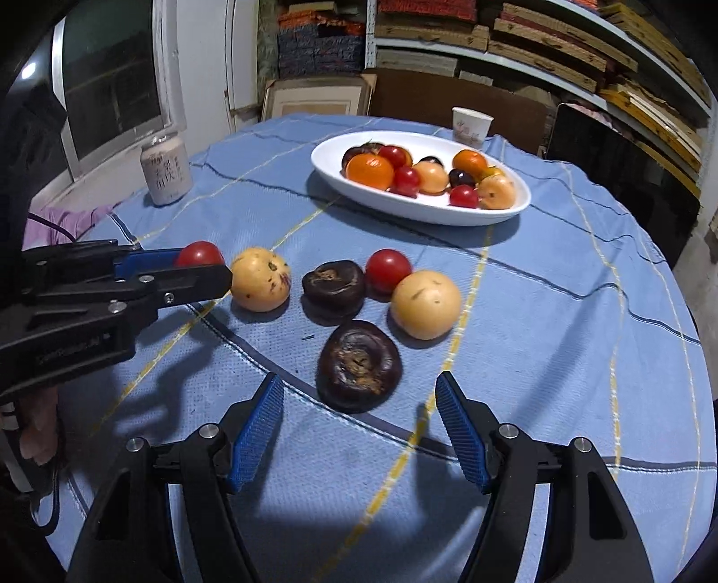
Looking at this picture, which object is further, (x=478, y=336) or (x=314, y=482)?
(x=478, y=336)

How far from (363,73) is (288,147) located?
109.0 centimetres

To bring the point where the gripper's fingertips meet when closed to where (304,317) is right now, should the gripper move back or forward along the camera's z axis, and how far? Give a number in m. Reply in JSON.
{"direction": "forward", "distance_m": 0.045}

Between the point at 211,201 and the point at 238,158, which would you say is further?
the point at 238,158

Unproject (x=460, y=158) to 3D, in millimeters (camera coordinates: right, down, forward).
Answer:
(121, -178, 286)

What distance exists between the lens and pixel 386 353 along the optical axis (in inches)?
5.34

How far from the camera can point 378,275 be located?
0.566 ft

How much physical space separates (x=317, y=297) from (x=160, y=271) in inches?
3.53

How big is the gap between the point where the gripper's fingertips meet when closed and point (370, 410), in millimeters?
19

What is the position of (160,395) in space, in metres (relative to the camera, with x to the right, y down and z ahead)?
(-0.120, 0.054, 0.128)

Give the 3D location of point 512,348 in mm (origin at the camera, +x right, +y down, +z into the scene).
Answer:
(99, 28, 161)

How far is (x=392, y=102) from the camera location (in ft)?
3.469

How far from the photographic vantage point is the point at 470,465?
72mm

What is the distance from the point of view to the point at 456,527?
9.1 centimetres

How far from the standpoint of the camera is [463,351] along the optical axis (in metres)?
0.160

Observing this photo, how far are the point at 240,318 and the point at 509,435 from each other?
16.3cm

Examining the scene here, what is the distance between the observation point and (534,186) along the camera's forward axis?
1.165 feet

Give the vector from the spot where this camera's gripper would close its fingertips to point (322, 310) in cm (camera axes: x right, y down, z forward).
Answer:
(-2.4, -3.4, 3.3)

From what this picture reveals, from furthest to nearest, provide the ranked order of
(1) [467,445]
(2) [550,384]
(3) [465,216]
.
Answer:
(3) [465,216] → (2) [550,384] → (1) [467,445]

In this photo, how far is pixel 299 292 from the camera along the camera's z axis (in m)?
0.187

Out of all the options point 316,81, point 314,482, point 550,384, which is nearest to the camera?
point 314,482

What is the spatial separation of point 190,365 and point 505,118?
1385mm

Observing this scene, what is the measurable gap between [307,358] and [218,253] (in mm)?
77

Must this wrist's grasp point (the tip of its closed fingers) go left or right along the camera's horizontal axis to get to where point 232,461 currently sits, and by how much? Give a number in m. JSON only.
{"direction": "left", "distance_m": 0.038}

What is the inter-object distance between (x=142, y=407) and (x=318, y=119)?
671mm

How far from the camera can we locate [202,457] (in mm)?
60

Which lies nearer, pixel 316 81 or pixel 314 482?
pixel 314 482
